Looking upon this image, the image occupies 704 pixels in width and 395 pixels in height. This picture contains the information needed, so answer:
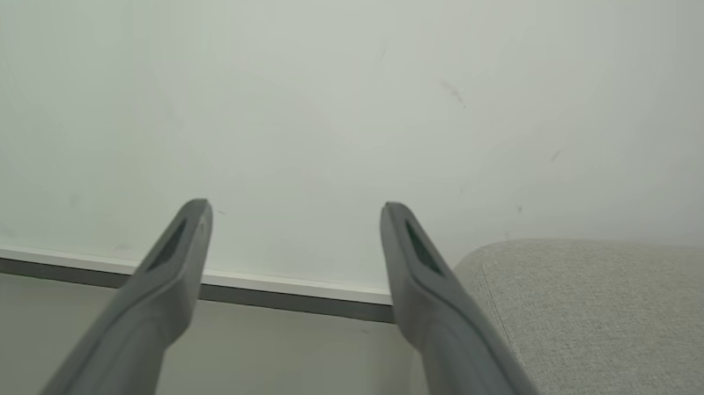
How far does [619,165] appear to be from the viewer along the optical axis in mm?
666

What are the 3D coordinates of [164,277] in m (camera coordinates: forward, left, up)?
(0.080, 0.037, -0.016)

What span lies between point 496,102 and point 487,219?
191 mm

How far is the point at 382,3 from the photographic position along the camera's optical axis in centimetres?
57.5

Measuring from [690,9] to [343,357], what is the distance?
2.288ft

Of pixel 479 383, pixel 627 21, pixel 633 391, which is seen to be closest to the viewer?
pixel 479 383

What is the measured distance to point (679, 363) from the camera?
30.4cm

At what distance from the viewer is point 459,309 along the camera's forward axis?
0.079m

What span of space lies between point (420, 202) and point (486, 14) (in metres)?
0.289

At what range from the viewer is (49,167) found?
705 mm

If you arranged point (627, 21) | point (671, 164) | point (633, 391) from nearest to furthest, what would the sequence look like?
point (633, 391) < point (627, 21) < point (671, 164)

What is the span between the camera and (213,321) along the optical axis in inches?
30.68

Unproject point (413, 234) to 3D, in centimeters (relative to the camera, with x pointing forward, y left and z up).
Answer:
(9.8, -1.3, -0.8)

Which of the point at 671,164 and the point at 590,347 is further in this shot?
the point at 671,164

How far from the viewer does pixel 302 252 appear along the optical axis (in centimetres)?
76.2

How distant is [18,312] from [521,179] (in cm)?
91.0

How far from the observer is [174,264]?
83 mm

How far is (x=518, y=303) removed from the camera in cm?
38.5

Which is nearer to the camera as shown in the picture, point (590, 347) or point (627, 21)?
point (590, 347)

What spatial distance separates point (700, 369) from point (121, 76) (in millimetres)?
740

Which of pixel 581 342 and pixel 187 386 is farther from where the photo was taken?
pixel 187 386

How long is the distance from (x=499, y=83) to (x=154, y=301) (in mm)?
618

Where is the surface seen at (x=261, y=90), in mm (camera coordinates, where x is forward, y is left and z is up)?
(634, 138, 163)
